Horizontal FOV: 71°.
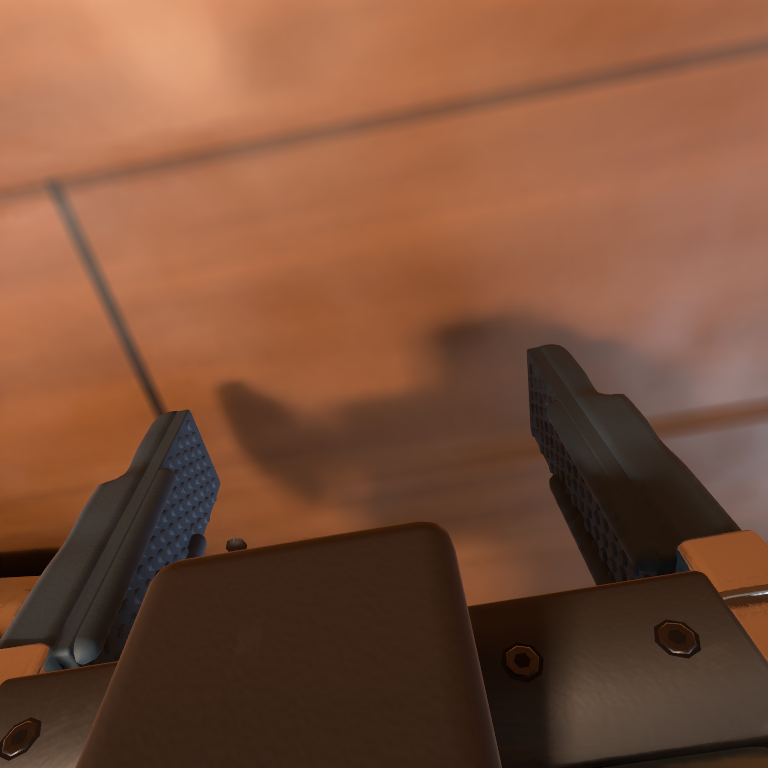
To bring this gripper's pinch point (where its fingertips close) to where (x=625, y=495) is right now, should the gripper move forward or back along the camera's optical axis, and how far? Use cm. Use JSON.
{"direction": "back", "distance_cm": 6.2}

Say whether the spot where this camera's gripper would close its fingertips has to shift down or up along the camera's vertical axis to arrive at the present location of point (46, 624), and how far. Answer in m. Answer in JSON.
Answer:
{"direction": "down", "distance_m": 0.031}

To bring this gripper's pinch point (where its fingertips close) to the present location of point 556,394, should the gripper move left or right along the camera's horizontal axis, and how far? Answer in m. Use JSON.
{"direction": "right", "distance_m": 0.046}

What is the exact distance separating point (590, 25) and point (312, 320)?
108 mm

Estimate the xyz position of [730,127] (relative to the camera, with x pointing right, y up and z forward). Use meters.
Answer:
(0.095, 0.070, 0.148)

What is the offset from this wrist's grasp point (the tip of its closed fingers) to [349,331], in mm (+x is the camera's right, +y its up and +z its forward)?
(-6, 27, 17)

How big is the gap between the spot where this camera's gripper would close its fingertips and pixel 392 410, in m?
0.034

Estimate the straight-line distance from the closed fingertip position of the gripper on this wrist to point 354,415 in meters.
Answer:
0.034

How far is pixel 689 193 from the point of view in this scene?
0.515 feet

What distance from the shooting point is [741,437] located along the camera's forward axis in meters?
0.204

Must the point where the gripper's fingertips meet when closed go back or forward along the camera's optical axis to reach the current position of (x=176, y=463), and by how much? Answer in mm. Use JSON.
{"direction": "back", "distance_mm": 19}

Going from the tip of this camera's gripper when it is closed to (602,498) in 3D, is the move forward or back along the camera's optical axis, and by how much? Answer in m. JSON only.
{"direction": "back", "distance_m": 0.060}

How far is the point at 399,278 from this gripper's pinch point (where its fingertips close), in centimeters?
4.5

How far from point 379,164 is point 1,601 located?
7.55 inches

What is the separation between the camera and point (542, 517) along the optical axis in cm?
22.1

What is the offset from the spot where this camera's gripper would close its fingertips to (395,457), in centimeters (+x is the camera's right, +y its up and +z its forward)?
(1.0, -1.7, 4.4)

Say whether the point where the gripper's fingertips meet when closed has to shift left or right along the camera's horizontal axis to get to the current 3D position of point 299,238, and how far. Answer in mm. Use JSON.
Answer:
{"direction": "left", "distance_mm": 19}

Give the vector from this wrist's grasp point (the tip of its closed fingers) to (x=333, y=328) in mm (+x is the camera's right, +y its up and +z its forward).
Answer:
(-11, 28, 16)

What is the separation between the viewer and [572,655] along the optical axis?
0.205 feet

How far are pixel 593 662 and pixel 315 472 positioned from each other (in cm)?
15.1
